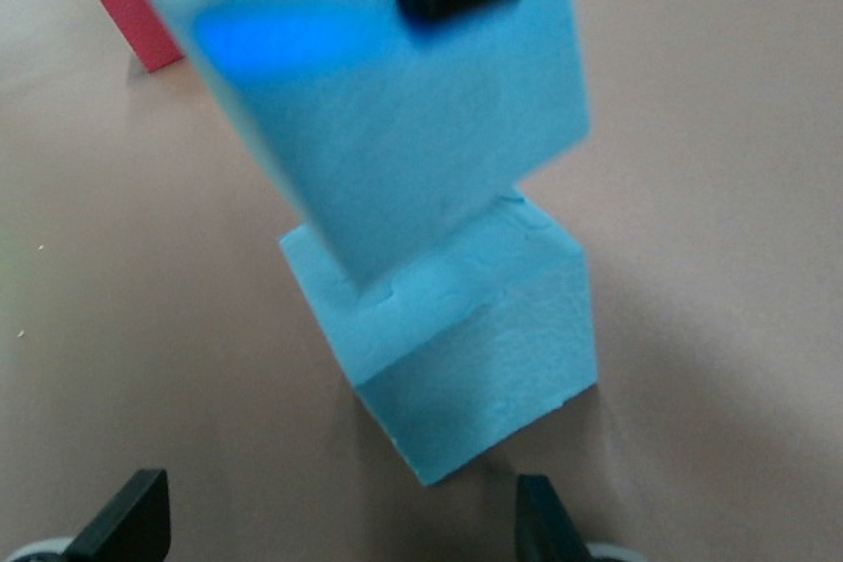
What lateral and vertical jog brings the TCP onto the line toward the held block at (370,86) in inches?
right by 0.3 in and up by 3.8 in
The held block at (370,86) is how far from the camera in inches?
3.8 in
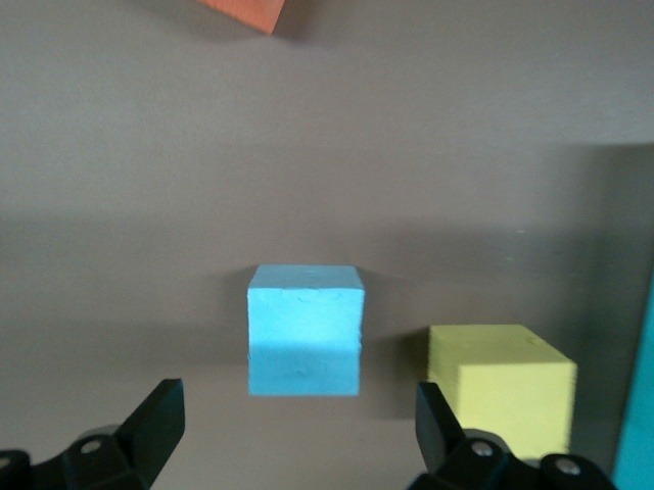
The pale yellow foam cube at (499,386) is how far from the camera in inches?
8.5 in
